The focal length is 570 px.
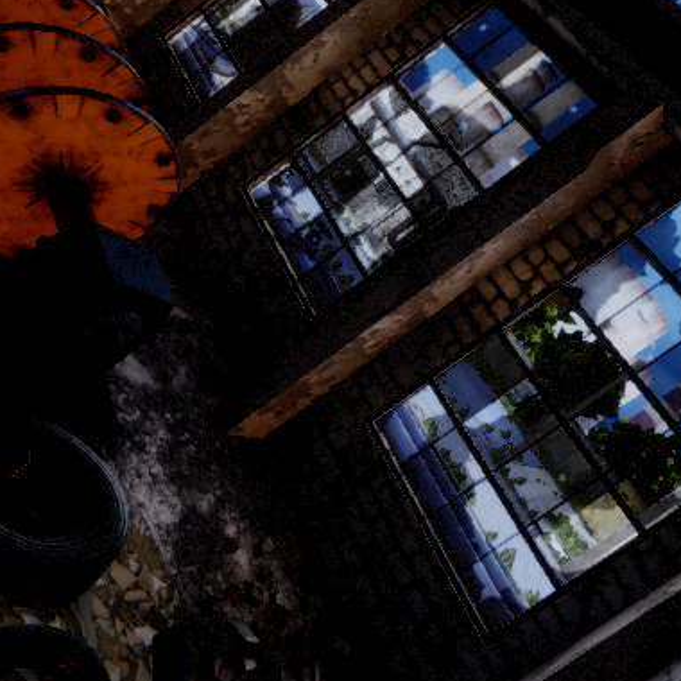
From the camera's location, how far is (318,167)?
1456 inches

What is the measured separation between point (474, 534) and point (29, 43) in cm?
978

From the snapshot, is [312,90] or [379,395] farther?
[312,90]

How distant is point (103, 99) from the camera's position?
15.8 feet

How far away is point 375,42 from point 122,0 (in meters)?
5.56

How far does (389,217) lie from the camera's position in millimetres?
36350

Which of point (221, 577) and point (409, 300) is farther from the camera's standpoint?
point (409, 300)

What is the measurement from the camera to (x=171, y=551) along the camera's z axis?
5.87m

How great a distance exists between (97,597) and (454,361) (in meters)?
4.39

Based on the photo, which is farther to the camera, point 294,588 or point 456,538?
point 456,538

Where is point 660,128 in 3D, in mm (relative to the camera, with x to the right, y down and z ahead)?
(3826, -2537, 6123)

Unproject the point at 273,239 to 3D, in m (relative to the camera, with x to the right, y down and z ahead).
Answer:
(-0.98, -1.61, 9.03)

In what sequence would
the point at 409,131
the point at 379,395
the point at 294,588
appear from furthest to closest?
the point at 409,131
the point at 379,395
the point at 294,588

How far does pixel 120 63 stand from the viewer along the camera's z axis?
5534 millimetres

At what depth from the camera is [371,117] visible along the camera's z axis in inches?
2411

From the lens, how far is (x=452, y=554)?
9788 millimetres

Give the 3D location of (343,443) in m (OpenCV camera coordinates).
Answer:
(0.10, 1.29, 7.68)

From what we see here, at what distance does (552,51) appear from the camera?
759 cm

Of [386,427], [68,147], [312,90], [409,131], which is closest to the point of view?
[68,147]

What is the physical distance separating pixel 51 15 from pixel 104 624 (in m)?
5.46

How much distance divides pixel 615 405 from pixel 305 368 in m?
46.9

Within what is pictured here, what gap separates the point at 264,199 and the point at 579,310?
8.80 metres

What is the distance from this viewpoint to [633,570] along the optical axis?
5.84 meters
